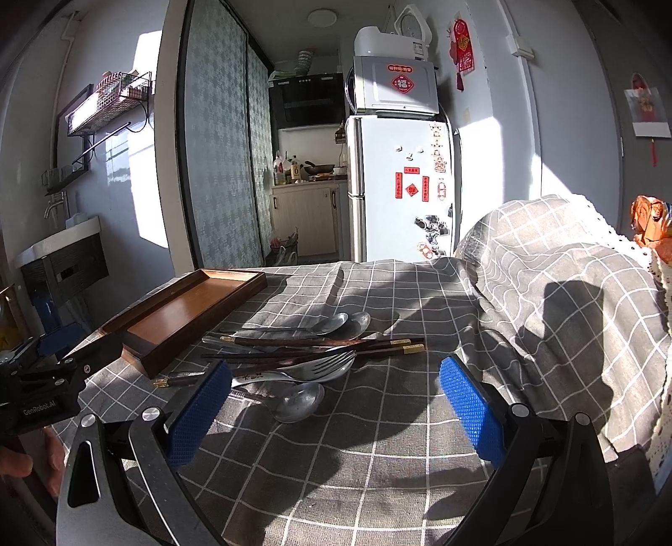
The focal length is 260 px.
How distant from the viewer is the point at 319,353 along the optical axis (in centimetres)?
22.6

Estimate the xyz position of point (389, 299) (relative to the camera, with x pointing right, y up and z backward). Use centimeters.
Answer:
(8.1, -2.5, -37.8)

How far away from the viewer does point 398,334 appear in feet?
0.96

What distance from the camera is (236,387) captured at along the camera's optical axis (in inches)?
8.87

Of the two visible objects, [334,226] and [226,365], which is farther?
[334,226]

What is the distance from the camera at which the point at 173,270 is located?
0.77 m

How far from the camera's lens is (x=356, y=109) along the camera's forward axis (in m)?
0.79

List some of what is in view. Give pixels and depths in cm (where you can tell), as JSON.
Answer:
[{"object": "spoon bowl", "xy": [300, 400], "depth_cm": 19.5}, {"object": "white fridge", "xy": [399, 189], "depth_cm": 88.1}, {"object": "tray", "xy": [139, 350]}, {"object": "fork", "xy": [318, 365], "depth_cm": 22.6}]

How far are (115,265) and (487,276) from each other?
121.4 centimetres

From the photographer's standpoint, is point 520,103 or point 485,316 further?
point 520,103

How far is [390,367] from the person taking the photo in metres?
0.24

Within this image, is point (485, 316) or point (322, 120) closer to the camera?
point (485, 316)

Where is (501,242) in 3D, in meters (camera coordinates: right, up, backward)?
(0.257, 0.062, -0.335)

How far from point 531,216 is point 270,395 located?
1.438 ft

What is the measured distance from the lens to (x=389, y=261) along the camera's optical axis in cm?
50.1

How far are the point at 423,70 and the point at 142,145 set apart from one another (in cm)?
104.1

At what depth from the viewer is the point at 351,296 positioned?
395 millimetres

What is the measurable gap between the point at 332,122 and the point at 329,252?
132.8cm
